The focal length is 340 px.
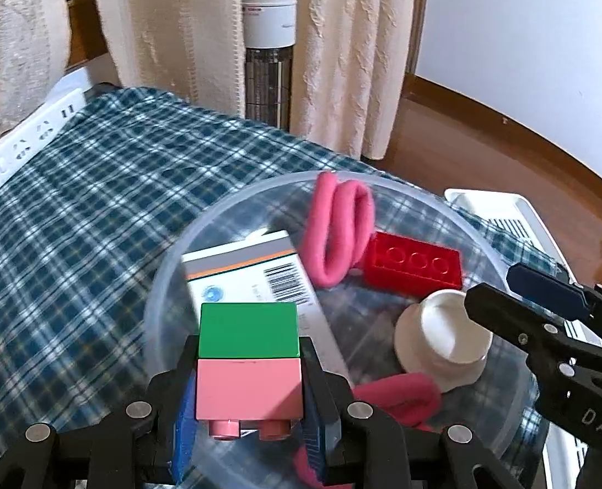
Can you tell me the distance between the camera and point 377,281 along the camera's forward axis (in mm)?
216

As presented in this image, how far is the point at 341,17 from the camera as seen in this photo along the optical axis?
33.15 inches

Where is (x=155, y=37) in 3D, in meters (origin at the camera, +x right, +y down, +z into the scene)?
(-0.218, -0.338, 0.435)

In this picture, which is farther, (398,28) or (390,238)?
(398,28)

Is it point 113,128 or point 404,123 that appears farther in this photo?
point 404,123

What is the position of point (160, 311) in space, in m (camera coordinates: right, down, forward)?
(-0.072, 0.035, 0.163)

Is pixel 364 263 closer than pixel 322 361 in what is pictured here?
No

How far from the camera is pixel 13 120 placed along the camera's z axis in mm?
262

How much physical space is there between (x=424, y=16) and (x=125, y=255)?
2.496m

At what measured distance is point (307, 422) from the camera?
0.284 feet

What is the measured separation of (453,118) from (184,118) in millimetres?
2275

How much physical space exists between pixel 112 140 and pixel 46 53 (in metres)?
0.140

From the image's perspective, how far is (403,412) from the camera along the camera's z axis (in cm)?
15.0

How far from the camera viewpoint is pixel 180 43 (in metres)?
0.440

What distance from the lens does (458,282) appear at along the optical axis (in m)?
0.205

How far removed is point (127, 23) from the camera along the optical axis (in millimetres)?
395

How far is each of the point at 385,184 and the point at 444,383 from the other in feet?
0.478
